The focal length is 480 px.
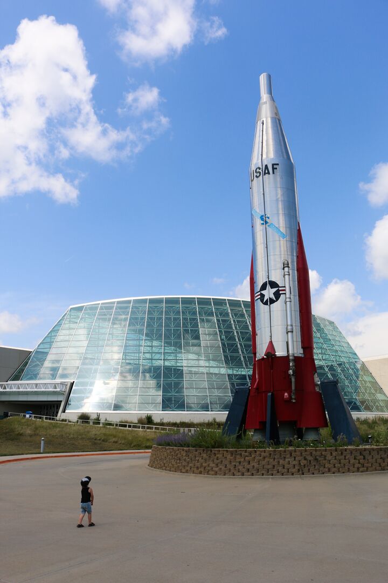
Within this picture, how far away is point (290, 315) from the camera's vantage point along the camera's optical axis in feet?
72.7

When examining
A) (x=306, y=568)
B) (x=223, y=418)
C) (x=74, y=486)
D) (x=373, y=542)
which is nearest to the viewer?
(x=306, y=568)

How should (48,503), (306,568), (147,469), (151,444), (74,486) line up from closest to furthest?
(306,568), (48,503), (74,486), (147,469), (151,444)

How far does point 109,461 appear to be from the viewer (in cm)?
2589

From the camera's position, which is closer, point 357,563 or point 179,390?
point 357,563

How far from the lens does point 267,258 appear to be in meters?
23.4

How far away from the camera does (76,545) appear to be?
8.00m

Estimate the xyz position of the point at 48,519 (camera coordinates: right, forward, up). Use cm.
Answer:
(-316, 1043, -493)

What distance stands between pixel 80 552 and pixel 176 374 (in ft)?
136

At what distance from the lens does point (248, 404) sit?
74.4ft

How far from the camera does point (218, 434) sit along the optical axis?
797 inches

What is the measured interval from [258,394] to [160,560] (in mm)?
15392

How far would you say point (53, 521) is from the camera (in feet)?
33.6

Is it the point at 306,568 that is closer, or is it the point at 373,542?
the point at 306,568

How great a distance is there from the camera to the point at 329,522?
9.55m

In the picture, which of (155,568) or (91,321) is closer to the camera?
(155,568)

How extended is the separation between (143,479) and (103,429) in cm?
2408

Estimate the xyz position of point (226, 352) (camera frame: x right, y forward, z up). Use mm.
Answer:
(3501, 51719, -6568)

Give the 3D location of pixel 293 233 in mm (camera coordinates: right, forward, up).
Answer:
(4926, 23734, 2855)

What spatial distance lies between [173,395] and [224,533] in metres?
38.1

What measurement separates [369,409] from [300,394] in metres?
34.1

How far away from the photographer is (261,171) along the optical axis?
80.7ft

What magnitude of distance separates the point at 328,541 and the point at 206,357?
42.8 meters
